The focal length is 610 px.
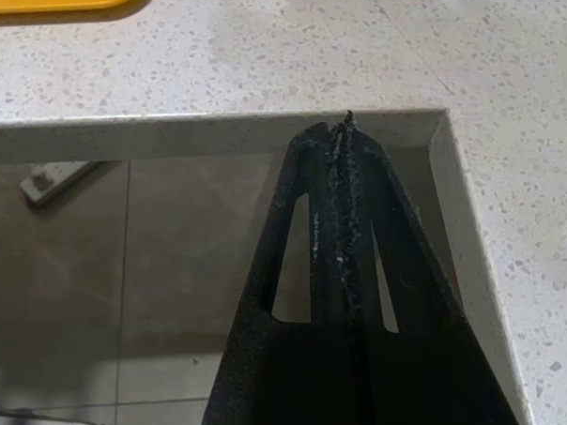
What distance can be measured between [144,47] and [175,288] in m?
1.005

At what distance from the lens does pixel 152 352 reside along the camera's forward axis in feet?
3.949

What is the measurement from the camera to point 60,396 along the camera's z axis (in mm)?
1161

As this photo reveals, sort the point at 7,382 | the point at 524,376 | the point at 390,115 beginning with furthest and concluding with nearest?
the point at 7,382 → the point at 390,115 → the point at 524,376

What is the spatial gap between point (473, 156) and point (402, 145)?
0.041 meters

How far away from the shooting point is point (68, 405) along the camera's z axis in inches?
45.21

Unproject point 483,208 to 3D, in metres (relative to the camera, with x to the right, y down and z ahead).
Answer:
(0.092, -0.002, 0.280)

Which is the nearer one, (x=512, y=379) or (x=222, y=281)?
(x=512, y=379)

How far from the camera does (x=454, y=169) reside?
0.293 metres

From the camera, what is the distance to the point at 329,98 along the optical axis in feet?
0.977

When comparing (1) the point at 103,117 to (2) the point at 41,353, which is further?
(2) the point at 41,353

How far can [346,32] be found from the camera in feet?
1.031

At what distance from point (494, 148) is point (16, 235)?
1.222m

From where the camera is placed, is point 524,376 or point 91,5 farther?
point 91,5

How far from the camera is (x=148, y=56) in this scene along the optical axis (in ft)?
0.995

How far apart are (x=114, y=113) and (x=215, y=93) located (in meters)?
0.050

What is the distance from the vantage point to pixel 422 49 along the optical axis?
31.4 centimetres

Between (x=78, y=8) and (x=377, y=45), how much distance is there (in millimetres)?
161

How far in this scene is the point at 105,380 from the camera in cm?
117.6

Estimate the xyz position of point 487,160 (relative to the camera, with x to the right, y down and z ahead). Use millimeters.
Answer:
(98, -25, 291)

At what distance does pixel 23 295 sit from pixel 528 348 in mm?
1187

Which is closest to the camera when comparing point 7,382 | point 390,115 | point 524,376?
point 524,376

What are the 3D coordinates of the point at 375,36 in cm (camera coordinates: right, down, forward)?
(4.9, -9.4, 31.5)
